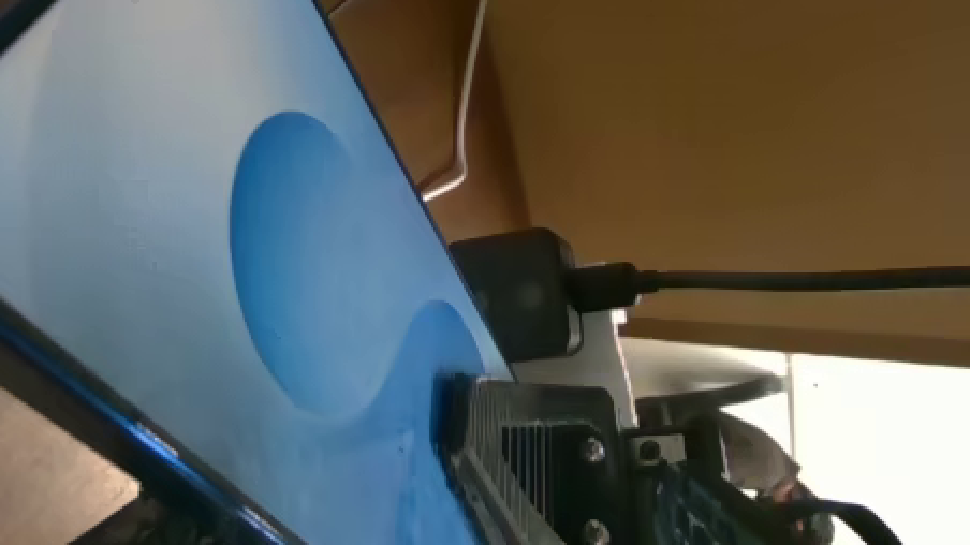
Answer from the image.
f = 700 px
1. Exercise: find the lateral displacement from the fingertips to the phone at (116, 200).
3.3 cm left
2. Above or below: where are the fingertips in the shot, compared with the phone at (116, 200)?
below
